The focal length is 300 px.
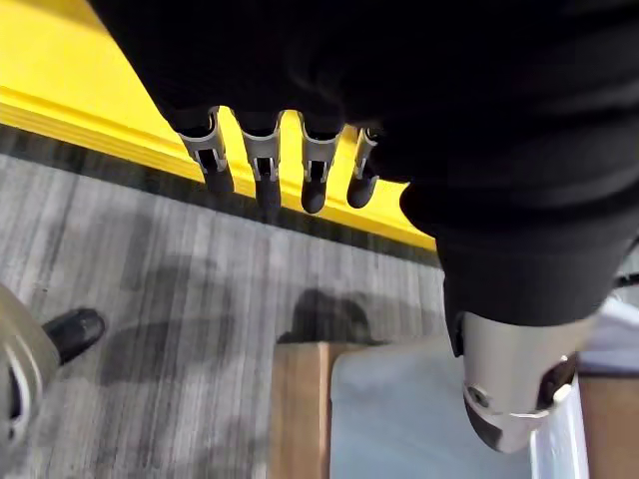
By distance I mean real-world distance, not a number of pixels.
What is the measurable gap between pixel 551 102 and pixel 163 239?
23.47 inches

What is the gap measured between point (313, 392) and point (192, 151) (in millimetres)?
471

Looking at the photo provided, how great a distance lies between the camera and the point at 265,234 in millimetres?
641

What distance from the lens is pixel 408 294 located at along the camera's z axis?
0.799 meters

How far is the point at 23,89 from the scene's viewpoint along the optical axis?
323 mm

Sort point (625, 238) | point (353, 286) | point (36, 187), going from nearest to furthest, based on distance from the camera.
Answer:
point (625, 238)
point (36, 187)
point (353, 286)

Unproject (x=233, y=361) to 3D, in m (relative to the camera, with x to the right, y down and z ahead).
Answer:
(-0.170, 0.203, 0.551)

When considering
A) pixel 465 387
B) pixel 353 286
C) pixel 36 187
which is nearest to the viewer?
pixel 465 387

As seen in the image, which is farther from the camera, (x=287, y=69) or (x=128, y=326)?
(x=128, y=326)

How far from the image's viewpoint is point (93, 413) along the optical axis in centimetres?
45.0

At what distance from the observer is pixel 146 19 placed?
0.064 m

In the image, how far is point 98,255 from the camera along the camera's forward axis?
0.492 metres

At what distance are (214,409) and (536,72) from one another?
0.605 metres

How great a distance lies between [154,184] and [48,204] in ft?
0.504

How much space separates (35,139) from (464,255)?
67.5 cm

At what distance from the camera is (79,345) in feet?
1.433

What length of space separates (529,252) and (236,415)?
1.928ft

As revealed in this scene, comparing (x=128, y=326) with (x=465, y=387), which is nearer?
(x=465, y=387)

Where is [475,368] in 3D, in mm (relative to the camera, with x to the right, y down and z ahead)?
(50, 40, 101)

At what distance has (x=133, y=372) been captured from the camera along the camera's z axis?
0.482m

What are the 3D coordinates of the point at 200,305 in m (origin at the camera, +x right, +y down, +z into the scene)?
(-0.228, 0.101, 0.547)

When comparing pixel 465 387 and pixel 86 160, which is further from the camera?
pixel 86 160

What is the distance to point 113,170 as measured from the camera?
53.1 cm
